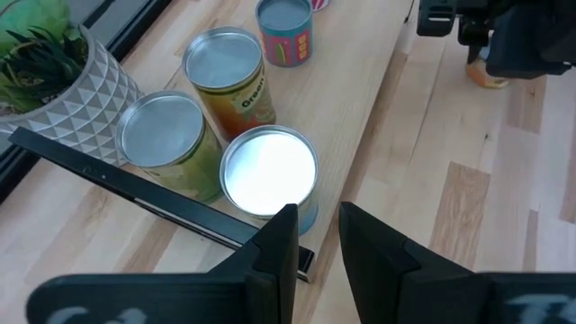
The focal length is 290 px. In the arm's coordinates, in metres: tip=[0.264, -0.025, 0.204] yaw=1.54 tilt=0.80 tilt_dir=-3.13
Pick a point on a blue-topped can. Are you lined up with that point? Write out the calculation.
Blue-topped can: pixel (283, 14)
Where the gripper would land, going straight down: (309, 273)
Offset right in the picture ≈ -0.024 m
Offset up in the picture ≈ 0.267 m
Picture right, in the arm's axes = (cos(yaw), sin(yaw)) = (cos(1.54), sin(1.54)) = (0.031, 1.000)
Picture up, in the arm's axes = (-sin(yaw), cos(yaw)) = (-1.000, 0.031)
Move = offset right × picture right + offset up × picture up = -0.024 × (0.031, 1.000) + 0.267 × (-1.000, 0.031) = (-0.268, -0.016) m
Goal = tip + move = (0.264, -0.025) + (-0.268, -0.016) = (-0.004, -0.041) m
Distance to move = √((-0.268)² + (-0.016)²) = 0.268 m
Lined up (within 0.02 m)? 0.268 ≥ 0.02, so no
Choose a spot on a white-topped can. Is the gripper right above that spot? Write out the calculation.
White-topped can: pixel (268, 166)
Where the gripper would land, going straight down: (309, 273)
Offset right in the picture ≈ -0.029 m
Offset up in the picture ≈ 0.059 m
Picture right, in the arm's axes = (cos(yaw), sin(yaw)) = (cos(1.54), sin(1.54)) = (0.031, 1.000)
Picture up, in the arm's axes = (-sin(yaw), cos(yaw)) = (-1.000, 0.031)
Move = offset right × picture right + offset up × picture up = -0.029 × (0.031, 1.000) + 0.059 × (-1.000, 0.031) = (-0.060, -0.027) m
Goal = tip + move = (0.264, -0.025) + (-0.060, -0.027) = (0.204, -0.052) m
Distance to move = √((-0.060)² + (-0.027)²) = 0.066 m
Lined up (within 0.02 m)? 0.066 ≥ 0.02, so no
